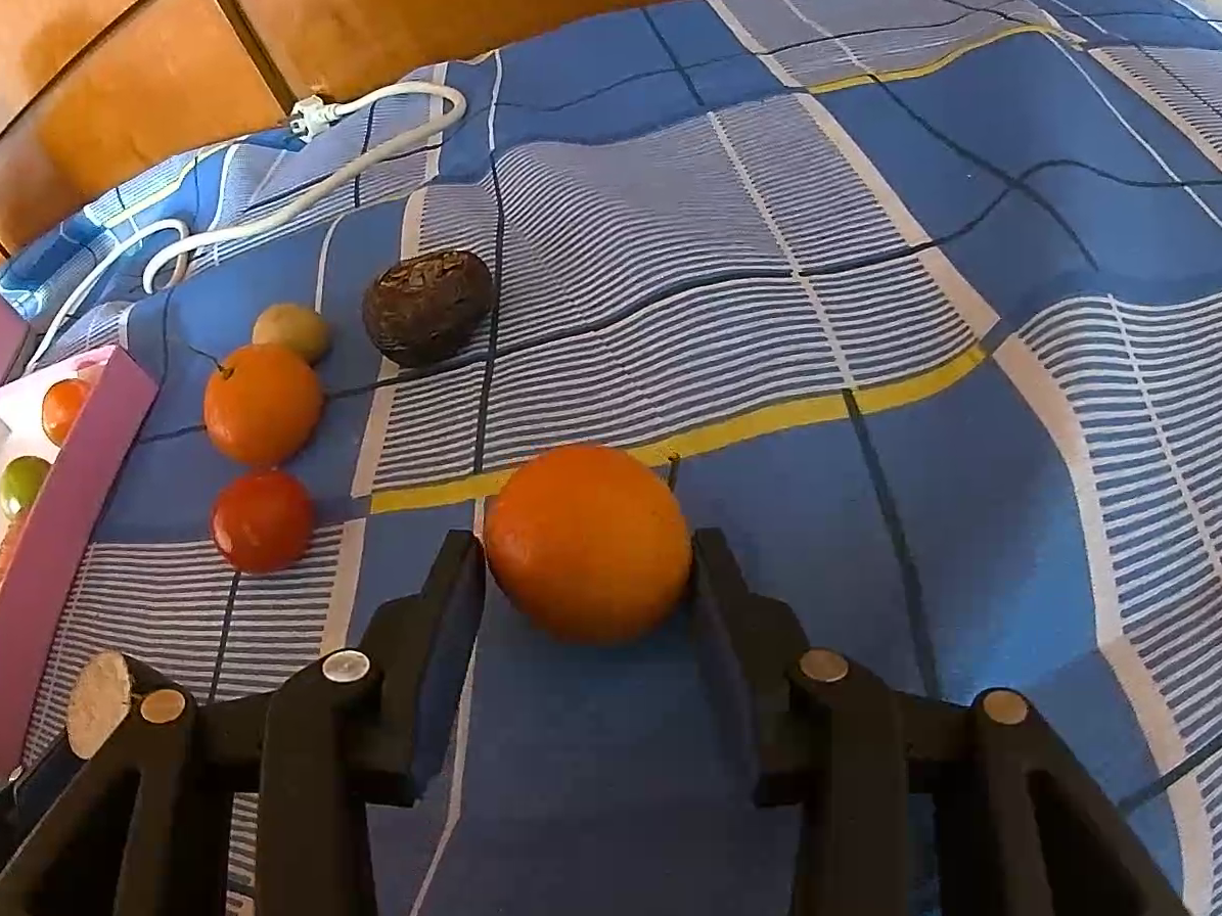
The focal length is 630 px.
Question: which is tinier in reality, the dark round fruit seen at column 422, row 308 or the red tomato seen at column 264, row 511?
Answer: red tomato

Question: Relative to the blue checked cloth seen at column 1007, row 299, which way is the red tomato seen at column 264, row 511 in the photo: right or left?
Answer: left

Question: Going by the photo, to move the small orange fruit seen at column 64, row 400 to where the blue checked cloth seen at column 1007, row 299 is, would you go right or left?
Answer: right

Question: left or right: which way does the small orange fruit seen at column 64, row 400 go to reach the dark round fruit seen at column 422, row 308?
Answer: right

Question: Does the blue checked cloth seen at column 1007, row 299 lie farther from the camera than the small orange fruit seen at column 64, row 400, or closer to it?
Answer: closer

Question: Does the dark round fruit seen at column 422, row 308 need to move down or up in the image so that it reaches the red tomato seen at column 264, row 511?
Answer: down

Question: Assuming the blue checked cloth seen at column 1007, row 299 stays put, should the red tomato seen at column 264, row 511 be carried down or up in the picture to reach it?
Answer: up

